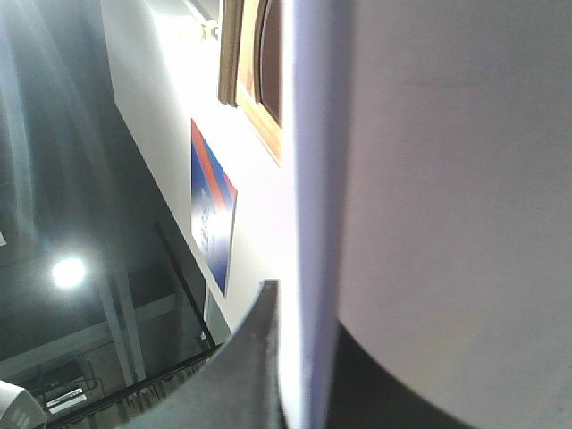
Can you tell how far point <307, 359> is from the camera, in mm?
~79 millimeters
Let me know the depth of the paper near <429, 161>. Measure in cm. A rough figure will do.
~36 centimeters
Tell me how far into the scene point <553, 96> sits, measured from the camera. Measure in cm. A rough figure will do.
~30 centimeters
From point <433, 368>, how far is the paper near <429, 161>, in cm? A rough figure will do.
~20 centimeters
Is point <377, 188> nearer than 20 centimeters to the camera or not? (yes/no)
no
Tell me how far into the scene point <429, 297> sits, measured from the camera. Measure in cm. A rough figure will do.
~40 centimeters
